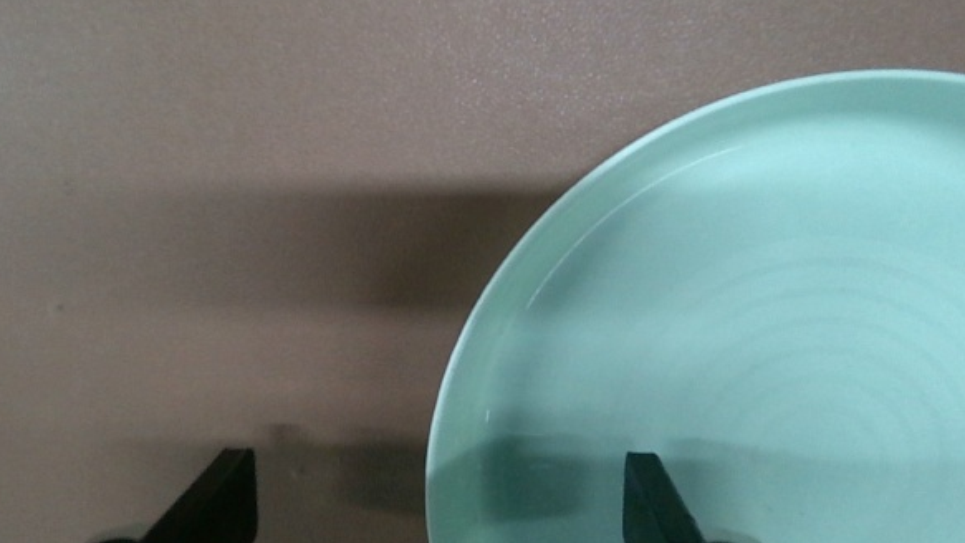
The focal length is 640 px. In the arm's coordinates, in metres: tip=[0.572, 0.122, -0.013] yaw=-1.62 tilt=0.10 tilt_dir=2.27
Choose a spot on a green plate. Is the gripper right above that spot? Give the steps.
Green plate: pixel (762, 300)
Where the gripper would land: (441, 468)
Error right in the picture: about 0.075 m
Error up in the picture: about 0.047 m
Picture right, in the arm's axes = (cos(yaw), sin(yaw)) = (cos(-1.62), sin(-1.62)) = (-0.049, -0.999)
Picture up, in the arm's axes = (-sin(yaw), cos(yaw)) = (0.999, -0.049)
Move = error right * picture right + error up * picture up = 0.075 * (-0.049, -0.999) + 0.047 * (0.999, -0.049) = (0.043, -0.077) m
Target = tip + move = (0.572, 0.122) + (0.043, -0.077) = (0.615, 0.045) m
Length of the move = sqrt(0.043^2 + (-0.077)^2) = 0.088 m
Lined up (within 0.02 m)? 0.088 >= 0.02, so no
